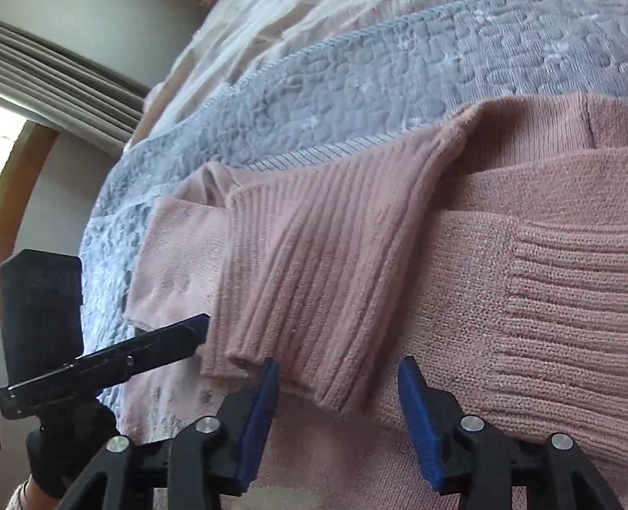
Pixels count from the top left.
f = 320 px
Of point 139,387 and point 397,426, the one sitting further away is point 139,387.
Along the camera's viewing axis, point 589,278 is 90 mm out.
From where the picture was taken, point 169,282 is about 285 mm away.
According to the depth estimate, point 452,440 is 67 mm from the camera.
